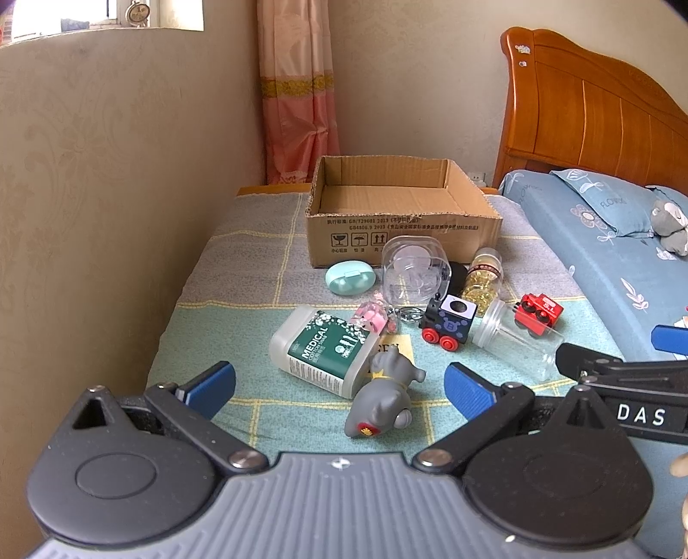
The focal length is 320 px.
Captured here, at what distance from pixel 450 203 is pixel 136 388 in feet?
1.932

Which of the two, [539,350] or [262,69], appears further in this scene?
[262,69]

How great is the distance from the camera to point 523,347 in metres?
0.306

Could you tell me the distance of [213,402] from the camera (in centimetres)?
11.2

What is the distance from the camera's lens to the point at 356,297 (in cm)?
37.8

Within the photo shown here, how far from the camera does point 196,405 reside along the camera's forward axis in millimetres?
98

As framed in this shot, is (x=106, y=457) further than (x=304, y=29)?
No

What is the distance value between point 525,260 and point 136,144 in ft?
1.940

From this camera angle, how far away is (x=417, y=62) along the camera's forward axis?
1001mm

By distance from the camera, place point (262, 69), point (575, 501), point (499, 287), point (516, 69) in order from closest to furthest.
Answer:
point (575, 501) < point (499, 287) < point (262, 69) < point (516, 69)

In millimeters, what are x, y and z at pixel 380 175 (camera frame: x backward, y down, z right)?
(-578, -213, 76)

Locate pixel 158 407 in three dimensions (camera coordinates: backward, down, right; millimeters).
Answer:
(-76, 34, -52)

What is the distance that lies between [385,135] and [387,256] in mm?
1054

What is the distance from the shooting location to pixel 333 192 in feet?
1.840

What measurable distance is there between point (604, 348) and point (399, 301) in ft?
0.922

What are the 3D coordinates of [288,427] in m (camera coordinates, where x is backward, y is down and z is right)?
(-0.255, 0.119, -0.044)

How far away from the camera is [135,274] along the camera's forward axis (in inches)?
14.85

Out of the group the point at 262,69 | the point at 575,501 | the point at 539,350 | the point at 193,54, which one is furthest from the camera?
the point at 262,69

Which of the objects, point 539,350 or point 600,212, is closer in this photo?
point 539,350

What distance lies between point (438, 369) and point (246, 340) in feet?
0.659

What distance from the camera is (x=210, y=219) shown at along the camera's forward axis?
2.053 ft

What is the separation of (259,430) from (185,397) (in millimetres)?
180

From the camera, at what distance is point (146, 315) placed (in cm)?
40.3
